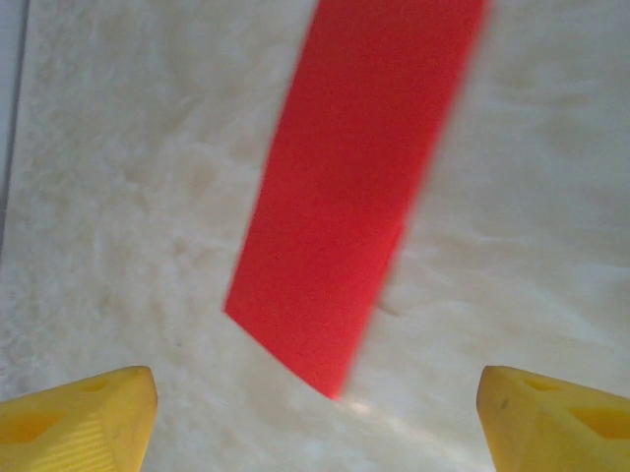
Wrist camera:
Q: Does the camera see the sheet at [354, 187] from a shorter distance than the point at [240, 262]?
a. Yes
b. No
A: a.
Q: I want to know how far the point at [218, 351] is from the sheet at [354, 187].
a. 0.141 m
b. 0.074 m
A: a.
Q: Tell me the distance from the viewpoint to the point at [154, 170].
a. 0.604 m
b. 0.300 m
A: b.
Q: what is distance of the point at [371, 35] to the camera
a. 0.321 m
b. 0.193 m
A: b.
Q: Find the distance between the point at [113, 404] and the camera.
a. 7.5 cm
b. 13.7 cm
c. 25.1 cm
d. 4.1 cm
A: a.
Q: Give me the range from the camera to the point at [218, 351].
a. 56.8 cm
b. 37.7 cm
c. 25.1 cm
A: c.
